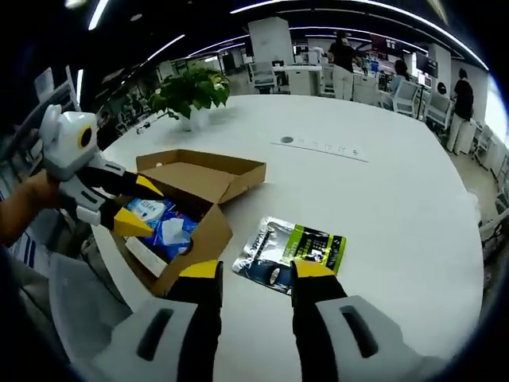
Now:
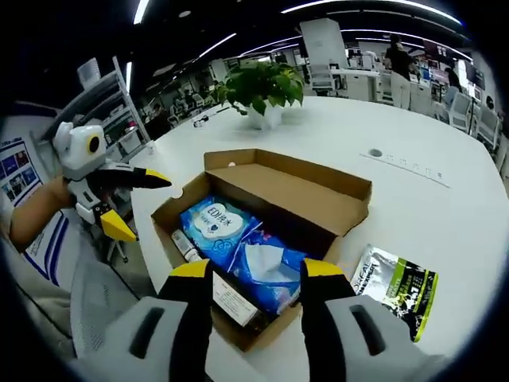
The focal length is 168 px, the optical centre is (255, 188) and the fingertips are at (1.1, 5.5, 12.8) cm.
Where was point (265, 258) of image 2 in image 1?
[172, 227]
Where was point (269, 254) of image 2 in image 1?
[175, 224]
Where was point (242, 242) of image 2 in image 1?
[161, 220]
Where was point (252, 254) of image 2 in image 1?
[165, 226]
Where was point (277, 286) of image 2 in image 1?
[179, 246]
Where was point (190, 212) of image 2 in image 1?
[129, 207]
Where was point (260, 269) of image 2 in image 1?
[169, 235]
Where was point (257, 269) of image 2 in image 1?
[167, 236]
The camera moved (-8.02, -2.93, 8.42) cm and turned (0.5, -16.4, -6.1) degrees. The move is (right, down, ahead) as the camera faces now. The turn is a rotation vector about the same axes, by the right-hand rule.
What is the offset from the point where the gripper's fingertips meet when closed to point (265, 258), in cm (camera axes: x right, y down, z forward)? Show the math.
In image 1: (172, 227)
Lens distortion: too large to triangulate
Depth by eye ≈ 19.2 cm
Right of the camera ≈ 1.2 cm
Down from the camera ≈ 8.5 cm
From the fingertips = (right, down, depth) − fingertips = (1.2, 8.5, 19.2) − (1.1, 5.5, 12.8) = (0.1, 3.0, 6.4) cm
Would the fingertips close on that exact spot? no
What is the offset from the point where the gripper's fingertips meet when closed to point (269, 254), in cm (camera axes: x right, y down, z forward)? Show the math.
In image 1: (175, 224)
Lens distortion: too large to triangulate
Depth by eye ≈ 19.5 cm
Right of the camera ≈ 1.7 cm
Down from the camera ≈ 8.1 cm
From the fingertips = (right, down, depth) − fingertips = (1.7, 8.1, 19.5) − (1.1, 5.5, 12.8) = (0.6, 2.6, 6.7) cm
Would the fingertips close on that exact spot? no
